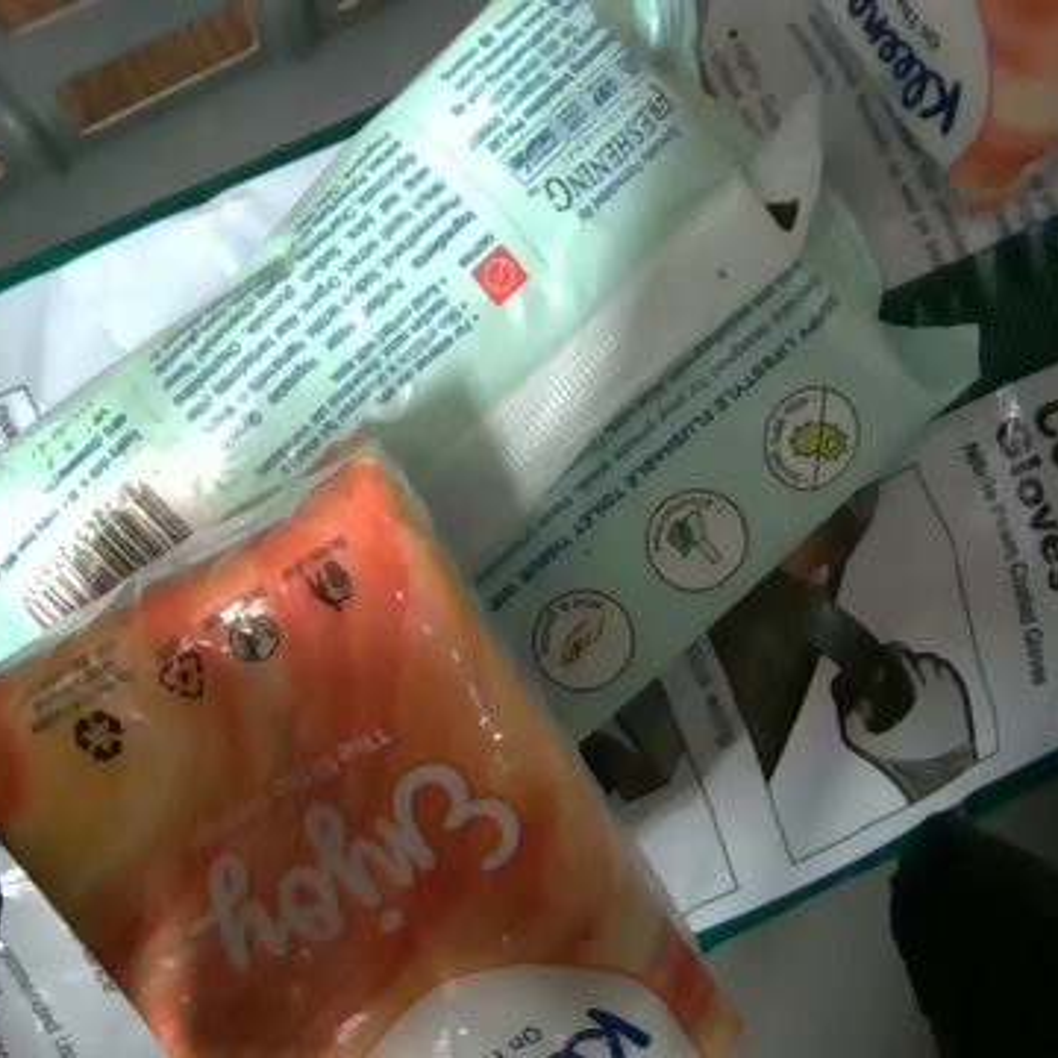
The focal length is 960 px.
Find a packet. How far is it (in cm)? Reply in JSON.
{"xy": [265, 768], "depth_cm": 8.6}
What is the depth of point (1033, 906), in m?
0.074
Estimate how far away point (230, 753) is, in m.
0.086
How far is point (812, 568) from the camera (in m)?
0.137
